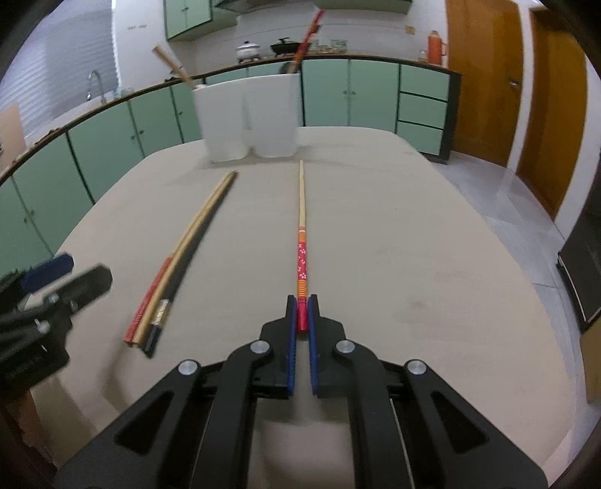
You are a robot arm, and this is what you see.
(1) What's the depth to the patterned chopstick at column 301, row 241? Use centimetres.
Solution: 17.3 centimetres.
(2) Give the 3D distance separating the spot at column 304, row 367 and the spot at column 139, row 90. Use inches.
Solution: 72.5 inches.
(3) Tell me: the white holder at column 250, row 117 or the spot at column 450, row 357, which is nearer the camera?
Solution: The spot at column 450, row 357.
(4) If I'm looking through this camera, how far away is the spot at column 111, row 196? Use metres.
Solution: 0.301 metres.
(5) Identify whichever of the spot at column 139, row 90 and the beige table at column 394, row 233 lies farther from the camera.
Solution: The spot at column 139, row 90.
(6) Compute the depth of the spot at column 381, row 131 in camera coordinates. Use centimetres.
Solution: 41.2 centimetres.
